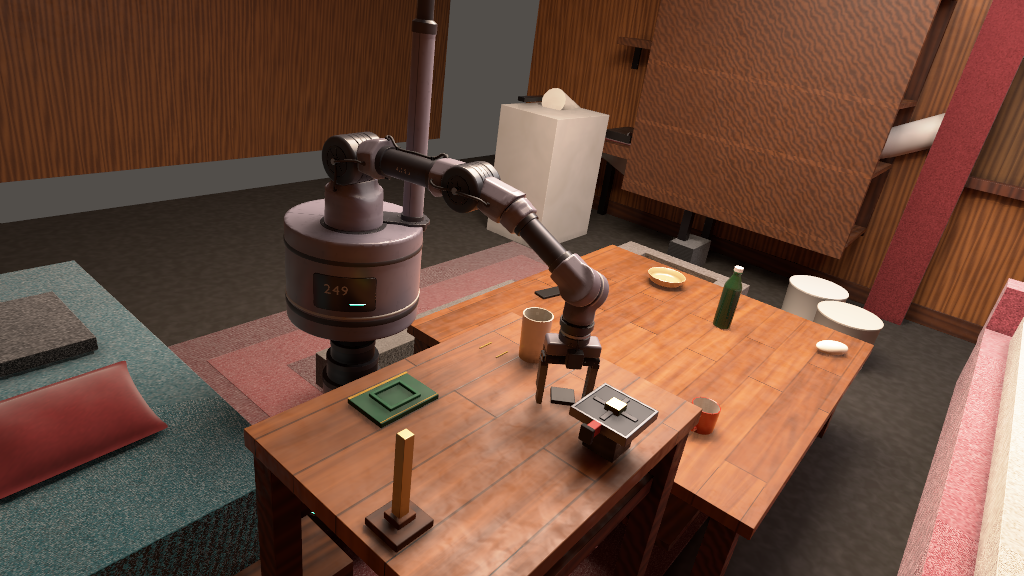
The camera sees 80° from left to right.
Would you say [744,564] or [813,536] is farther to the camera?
[813,536]

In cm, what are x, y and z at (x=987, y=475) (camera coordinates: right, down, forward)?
(132.5, 52.2, 169.7)

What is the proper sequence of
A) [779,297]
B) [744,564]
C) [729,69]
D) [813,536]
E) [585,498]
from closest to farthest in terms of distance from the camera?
[585,498], [744,564], [813,536], [729,69], [779,297]

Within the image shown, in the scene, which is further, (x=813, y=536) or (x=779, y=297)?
(x=779, y=297)

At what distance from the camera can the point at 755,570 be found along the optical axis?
6.401 feet

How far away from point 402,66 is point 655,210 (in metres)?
3.113

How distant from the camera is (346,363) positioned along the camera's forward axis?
1648 mm

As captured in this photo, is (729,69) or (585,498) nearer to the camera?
(585,498)

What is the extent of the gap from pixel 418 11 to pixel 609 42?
3851 mm

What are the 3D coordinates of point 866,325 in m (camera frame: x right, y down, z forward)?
(1.827, 0.193, 3.140)

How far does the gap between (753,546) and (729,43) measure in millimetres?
2887

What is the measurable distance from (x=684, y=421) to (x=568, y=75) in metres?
4.368

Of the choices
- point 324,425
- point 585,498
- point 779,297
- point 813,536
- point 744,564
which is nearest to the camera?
point 585,498

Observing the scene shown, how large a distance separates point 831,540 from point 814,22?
2.702 metres

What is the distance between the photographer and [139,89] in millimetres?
4515

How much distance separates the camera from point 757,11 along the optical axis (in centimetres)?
352.0

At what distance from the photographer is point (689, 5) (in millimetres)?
3757

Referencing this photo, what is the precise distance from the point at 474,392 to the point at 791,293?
9.299 feet

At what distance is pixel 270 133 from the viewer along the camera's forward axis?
5.427 metres

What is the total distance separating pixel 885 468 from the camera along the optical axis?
8.260 feet

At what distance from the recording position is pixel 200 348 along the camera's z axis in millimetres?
2632

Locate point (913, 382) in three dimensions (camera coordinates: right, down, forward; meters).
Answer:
(2.119, 0.499, 3.215)

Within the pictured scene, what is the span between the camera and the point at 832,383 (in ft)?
7.119
